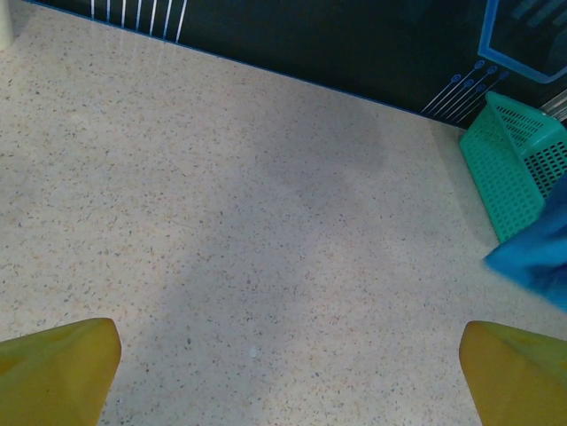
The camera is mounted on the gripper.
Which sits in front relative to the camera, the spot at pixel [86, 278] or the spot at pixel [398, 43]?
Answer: the spot at pixel [86, 278]
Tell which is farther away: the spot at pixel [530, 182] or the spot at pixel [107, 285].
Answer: the spot at pixel [530, 182]
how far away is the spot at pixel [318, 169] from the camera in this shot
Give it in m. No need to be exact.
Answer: 0.50 m
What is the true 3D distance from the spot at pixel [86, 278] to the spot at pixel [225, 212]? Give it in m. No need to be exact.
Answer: 0.15 m
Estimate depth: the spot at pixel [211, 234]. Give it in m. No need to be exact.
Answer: 0.37 m
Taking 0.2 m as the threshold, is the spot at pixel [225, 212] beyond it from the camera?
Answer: yes
